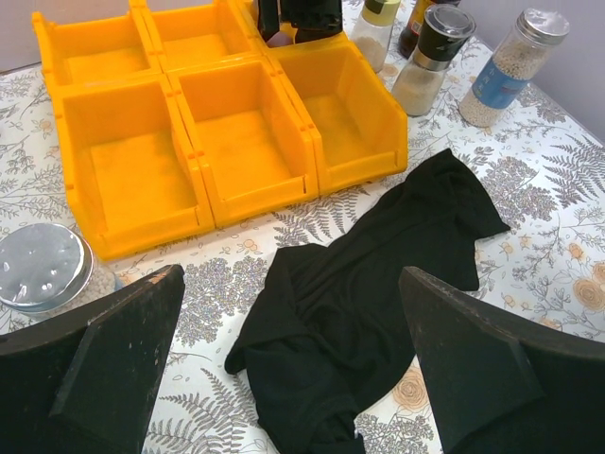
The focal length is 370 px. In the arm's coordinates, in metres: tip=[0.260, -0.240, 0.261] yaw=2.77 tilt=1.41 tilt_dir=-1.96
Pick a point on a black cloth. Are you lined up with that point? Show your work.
Black cloth: at (324, 347)
Where the gripper would land, going straight down: (261, 365)
Error right in the image ≈ 0.056 m
Error up in the image ≈ 0.020 m
Image right, in the arm's axes = (cos(yaw), sin(yaw)) = (cos(2.77), sin(2.77)) = (-0.932, 0.363)
Image up, in the arm's axes = (-sin(yaw), cos(yaw)) = (-0.363, -0.932)
Move = error right × image right + error up × image up = 0.056 × (-0.932, 0.363) + 0.020 × (-0.363, -0.932) = (-0.059, 0.002) m
New position = tip + move = (0.260, -0.240) + (-0.059, 0.002) = (0.201, -0.238) m
Length of the move = √((-0.059)² + 0.002²) = 0.059 m
Lined up (within 0.02 m)? 0.059 ≥ 0.02, so no
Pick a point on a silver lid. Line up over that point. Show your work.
Silver lid: at (44, 259)
Where the gripper would land, going straight down: (261, 365)
Error right in the image ≈ -0.145 m
Error up in the image ≈ 0.039 m
Image right, in the arm's axes = (cos(yaw), sin(yaw)) = (cos(2.77), sin(2.77)) = (-0.932, 0.363)
Image up, in the arm's axes = (-sin(yaw), cos(yaw)) = (-0.363, -0.932)
Move = error right × image right + error up × image up = -0.145 × (-0.932, 0.363) + 0.039 × (-0.363, -0.932) = (0.121, -0.089) m
New position = tip + move = (0.260, -0.240) + (0.121, -0.089) = (0.381, -0.329) m
Length of the move = √(0.121² + (-0.089)²) = 0.150 m
Lined up before the move (within 0.02 m)? 0.150 ≥ 0.02, so no
